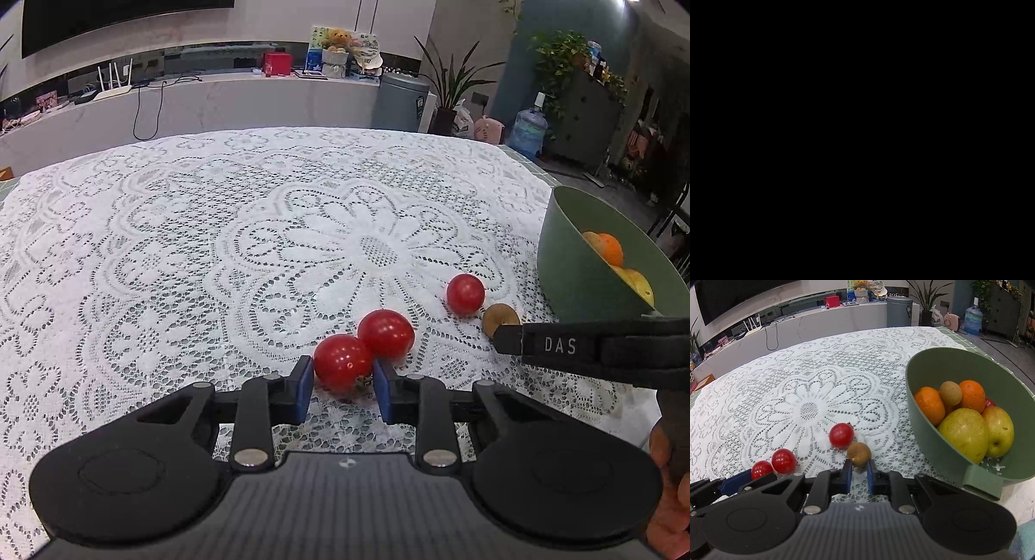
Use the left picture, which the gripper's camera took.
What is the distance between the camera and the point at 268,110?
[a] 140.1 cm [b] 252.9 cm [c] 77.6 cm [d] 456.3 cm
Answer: [a]
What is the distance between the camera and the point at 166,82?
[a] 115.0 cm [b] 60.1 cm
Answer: [a]
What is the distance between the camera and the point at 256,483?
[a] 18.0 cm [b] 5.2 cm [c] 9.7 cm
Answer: [b]
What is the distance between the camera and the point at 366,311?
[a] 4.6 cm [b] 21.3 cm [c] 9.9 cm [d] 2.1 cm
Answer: [b]
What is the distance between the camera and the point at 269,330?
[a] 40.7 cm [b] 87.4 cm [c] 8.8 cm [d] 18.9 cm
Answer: [d]
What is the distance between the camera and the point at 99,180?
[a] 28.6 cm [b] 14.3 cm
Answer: [a]
